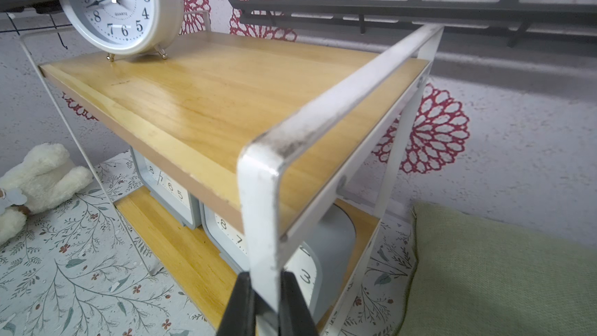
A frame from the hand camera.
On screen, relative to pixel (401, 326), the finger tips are higher.
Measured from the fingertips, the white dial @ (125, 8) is 0.23 m away.
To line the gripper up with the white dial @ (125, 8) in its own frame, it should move 0.12 m to the left and 0.10 m up.
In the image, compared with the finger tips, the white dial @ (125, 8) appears higher.
